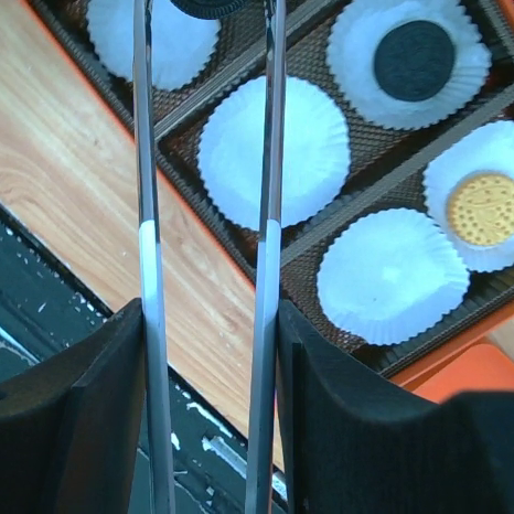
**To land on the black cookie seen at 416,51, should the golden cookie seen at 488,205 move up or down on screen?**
up

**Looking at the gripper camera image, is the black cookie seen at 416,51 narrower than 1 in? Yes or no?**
No.

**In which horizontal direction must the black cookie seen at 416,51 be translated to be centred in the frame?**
left

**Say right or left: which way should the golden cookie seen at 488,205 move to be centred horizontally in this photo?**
left

